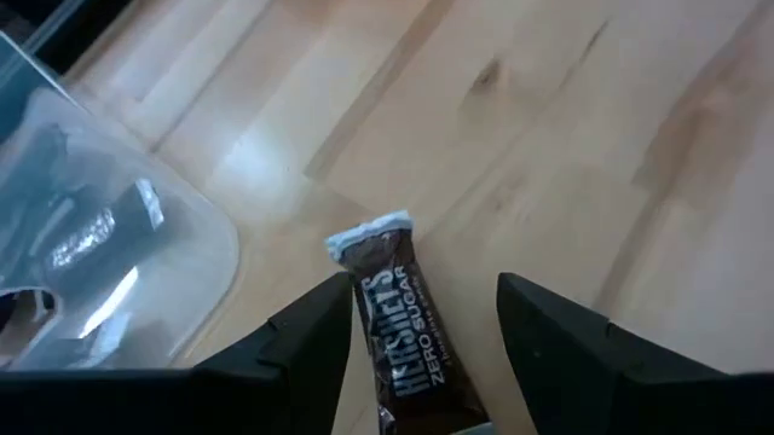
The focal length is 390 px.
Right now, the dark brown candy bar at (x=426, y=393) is 1.1 in from the gripper tips.
